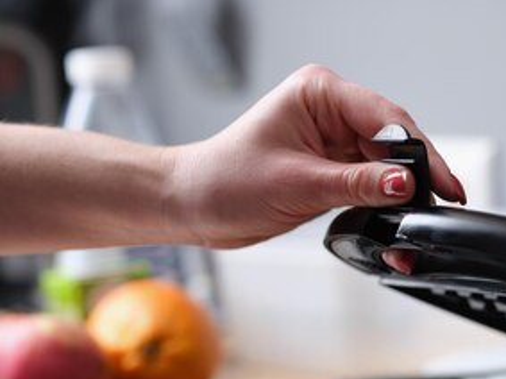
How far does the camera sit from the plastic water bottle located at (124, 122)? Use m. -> 1.721 metres.
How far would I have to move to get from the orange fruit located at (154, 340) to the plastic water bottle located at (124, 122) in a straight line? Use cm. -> 32.9 centimetres.
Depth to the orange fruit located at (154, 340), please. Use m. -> 1.441 metres.
